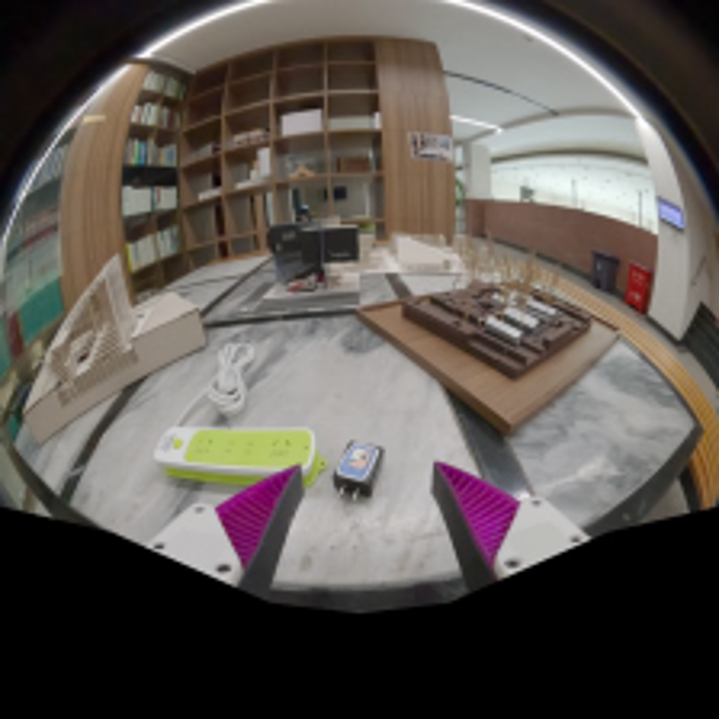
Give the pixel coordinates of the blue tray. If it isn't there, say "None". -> None
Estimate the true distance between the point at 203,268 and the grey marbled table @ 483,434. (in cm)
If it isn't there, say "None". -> 179.3 centimetres
